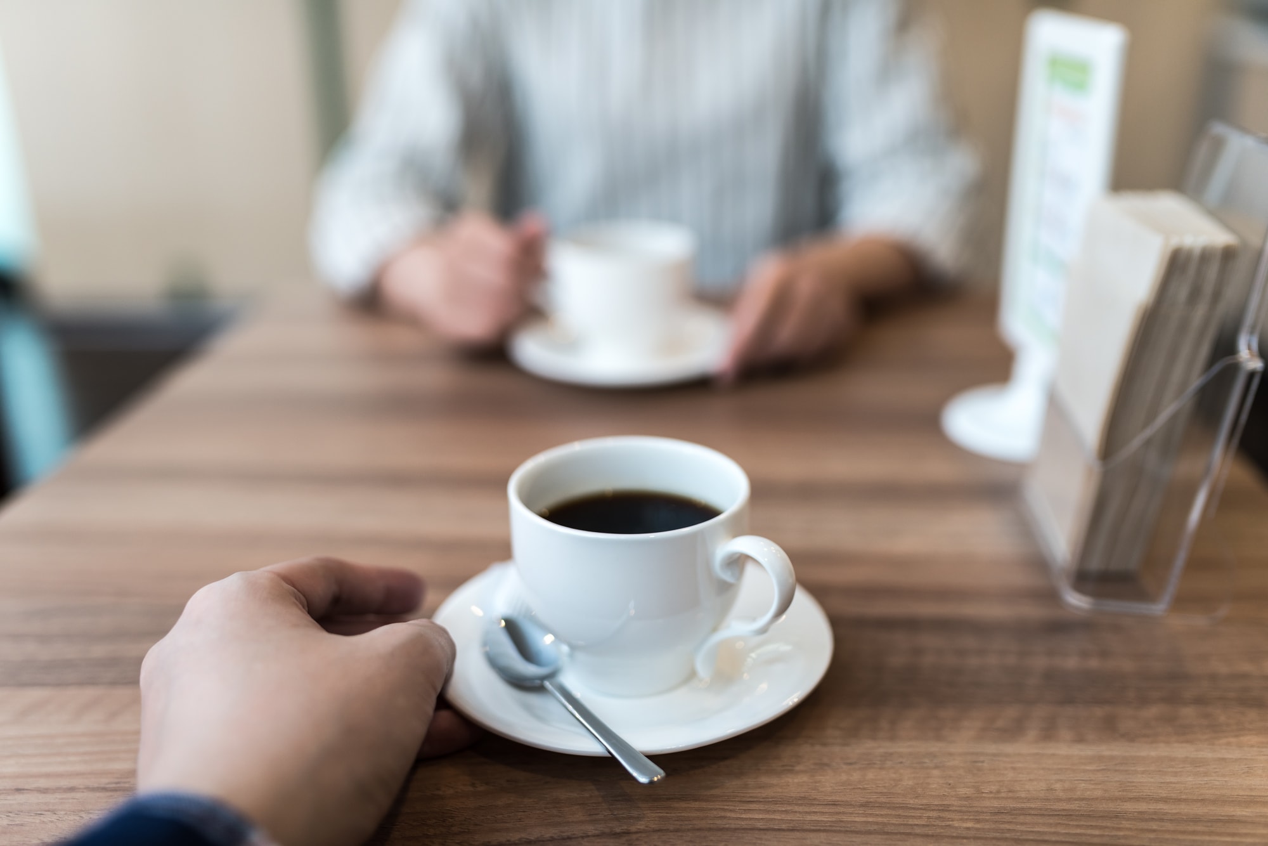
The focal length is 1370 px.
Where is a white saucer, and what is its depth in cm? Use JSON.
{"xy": [646, 716], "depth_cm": 49.9}
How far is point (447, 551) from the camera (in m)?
0.632
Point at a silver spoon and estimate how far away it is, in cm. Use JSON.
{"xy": [540, 671], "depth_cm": 51.4}
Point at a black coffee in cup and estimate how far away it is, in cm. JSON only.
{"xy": [629, 512], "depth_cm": 54.2}
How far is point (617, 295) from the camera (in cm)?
85.7
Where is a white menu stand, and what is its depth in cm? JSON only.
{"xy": [1045, 218], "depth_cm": 73.1}
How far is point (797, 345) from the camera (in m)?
0.856
